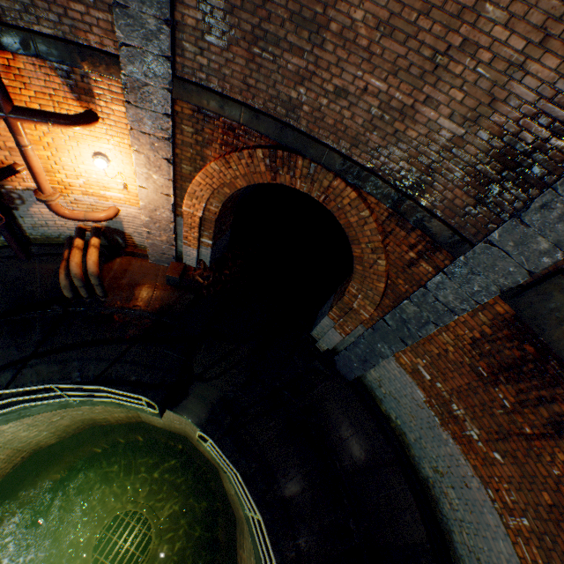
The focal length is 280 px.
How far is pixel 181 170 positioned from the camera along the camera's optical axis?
5.29m

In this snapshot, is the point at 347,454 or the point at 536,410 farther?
the point at 347,454

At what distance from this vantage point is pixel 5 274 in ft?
20.7

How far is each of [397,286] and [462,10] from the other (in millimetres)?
3556

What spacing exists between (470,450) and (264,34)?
7107 millimetres

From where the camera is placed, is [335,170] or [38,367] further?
[38,367]

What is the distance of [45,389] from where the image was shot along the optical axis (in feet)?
18.4

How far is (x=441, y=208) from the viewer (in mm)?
3895

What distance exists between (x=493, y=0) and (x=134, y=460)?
60.6 ft

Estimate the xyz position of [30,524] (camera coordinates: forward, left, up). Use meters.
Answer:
(11.47, 10.23, -9.87)

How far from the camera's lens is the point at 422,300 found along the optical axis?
4.55 meters

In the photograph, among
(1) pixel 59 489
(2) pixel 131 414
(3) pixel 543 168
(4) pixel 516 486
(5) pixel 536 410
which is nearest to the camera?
(3) pixel 543 168

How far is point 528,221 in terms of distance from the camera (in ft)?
10.4

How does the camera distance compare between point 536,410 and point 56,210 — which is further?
point 56,210

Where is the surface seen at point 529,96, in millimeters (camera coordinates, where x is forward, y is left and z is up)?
(2836, -2486, 1866)

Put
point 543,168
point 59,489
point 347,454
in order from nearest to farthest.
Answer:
1. point 543,168
2. point 347,454
3. point 59,489

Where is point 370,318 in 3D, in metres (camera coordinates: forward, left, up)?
(5.81, -1.83, -0.75)

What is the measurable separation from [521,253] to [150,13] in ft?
17.3

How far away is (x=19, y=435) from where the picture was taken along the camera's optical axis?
7199 millimetres

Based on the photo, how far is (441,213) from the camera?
155 inches

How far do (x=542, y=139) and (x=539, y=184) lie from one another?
46 centimetres

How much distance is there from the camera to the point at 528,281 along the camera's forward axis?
11.7 feet

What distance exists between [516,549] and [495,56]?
6.74 meters
